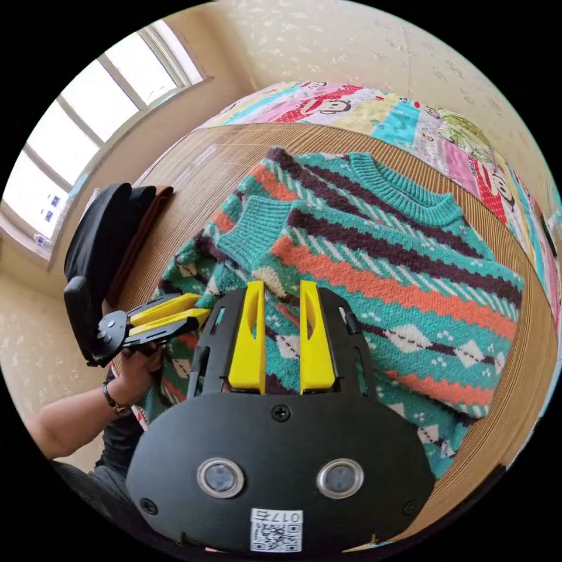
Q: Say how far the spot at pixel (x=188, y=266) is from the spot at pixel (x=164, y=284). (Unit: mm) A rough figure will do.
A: 60
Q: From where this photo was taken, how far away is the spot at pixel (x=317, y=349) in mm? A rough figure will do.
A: 73
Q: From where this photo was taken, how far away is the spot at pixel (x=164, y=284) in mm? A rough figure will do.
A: 250
